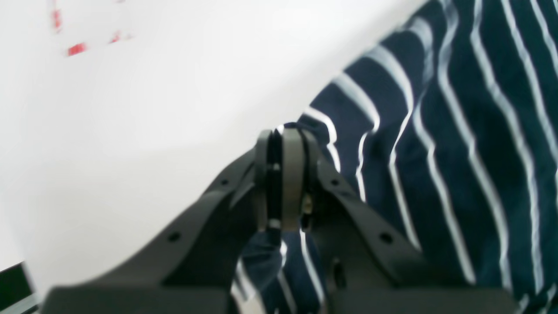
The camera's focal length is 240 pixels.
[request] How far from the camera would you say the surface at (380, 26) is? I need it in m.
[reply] 0.158 meters
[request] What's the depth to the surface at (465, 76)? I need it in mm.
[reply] 147 millimeters
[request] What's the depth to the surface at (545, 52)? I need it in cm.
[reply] 14.6 centimeters
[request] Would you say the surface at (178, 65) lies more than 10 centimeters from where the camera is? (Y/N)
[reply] Y
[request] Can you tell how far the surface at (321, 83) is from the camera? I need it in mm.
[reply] 170 millimeters
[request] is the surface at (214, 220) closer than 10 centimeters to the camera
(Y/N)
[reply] Y
